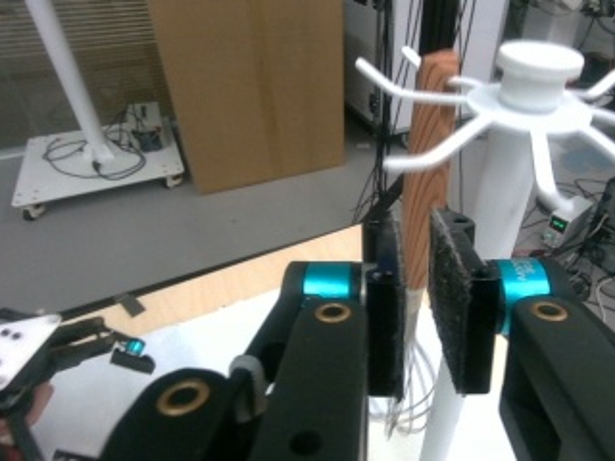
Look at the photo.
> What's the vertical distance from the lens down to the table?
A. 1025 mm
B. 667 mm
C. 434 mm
C.
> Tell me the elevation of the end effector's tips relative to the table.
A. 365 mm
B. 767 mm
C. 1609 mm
A.
